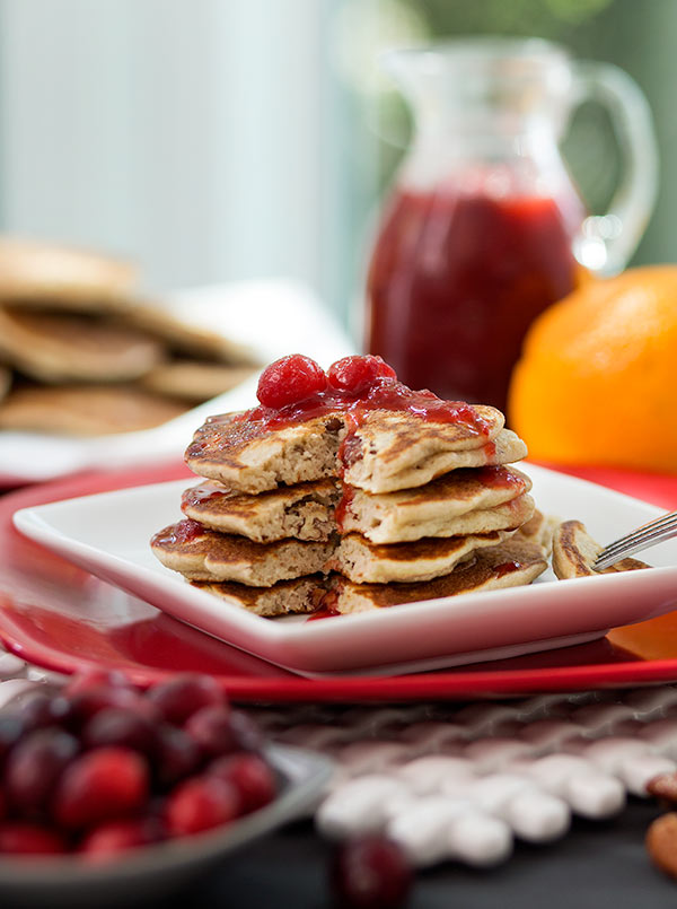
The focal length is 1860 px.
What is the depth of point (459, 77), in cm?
70.8
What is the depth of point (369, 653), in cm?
44.0
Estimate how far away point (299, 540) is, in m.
0.502
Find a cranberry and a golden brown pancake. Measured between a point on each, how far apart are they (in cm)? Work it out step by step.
Cranberry: at (100, 787), depth ≈ 36.2 cm
Golden brown pancake: at (324, 437), depth ≈ 50.6 cm
Gap across the image ≈ 8.1 cm
Depth gap = 50.6 - 36.2 = 14.4 cm
Total distance = sqrt(gap across the image^2 + depth gap^2) = sqrt(8.1^2 + 14.4^2) = 16.5 cm
